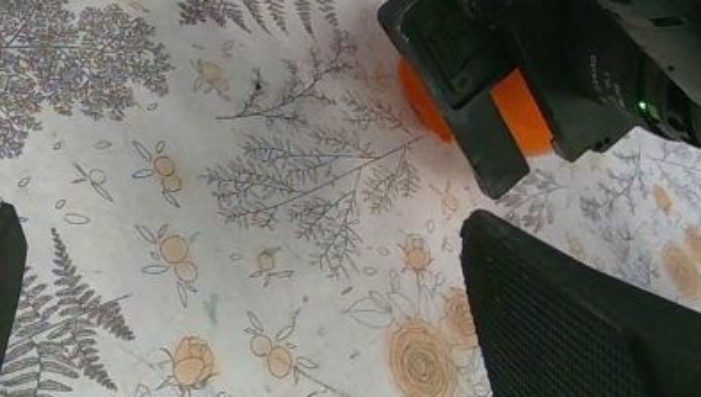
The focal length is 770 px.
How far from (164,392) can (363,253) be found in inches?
4.89

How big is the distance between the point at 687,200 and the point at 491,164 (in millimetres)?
339

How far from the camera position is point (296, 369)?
31.4 centimetres

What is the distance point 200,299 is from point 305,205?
0.251 feet

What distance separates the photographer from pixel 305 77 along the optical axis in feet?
1.287

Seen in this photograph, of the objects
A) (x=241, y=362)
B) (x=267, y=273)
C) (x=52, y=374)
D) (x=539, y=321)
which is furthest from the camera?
(x=267, y=273)

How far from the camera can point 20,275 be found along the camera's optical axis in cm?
14.2

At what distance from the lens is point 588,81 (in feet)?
0.880

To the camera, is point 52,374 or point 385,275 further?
point 385,275

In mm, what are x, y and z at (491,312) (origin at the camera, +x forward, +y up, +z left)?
(136, -19, -23)

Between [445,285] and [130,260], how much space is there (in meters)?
0.167

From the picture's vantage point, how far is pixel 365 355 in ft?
1.116

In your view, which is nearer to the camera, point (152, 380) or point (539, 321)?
point (539, 321)

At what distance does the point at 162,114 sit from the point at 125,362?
109mm

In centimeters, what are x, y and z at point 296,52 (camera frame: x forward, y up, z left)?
(39.5, 7.6, 2.9)

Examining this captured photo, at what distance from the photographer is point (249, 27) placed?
0.381m

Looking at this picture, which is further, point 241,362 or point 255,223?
point 255,223

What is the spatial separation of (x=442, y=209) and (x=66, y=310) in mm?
215

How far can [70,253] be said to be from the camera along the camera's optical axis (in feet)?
0.889

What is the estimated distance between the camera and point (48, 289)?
0.855ft

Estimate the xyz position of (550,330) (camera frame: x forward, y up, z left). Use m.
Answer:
(0.111, -0.018, -0.027)

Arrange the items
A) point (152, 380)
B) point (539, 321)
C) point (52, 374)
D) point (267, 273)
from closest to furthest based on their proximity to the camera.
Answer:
point (539, 321) < point (52, 374) < point (152, 380) < point (267, 273)

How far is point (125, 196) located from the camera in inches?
11.62
